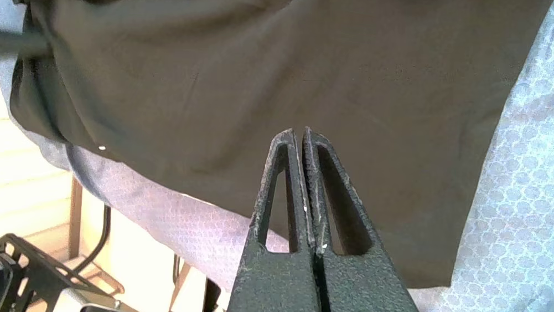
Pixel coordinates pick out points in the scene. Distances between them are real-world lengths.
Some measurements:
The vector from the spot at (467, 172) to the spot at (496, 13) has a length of 8.3 cm.
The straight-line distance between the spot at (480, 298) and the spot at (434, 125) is 10.0 cm.
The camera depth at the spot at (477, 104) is 18.8 cm.
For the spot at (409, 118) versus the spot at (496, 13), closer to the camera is the spot at (496, 13).
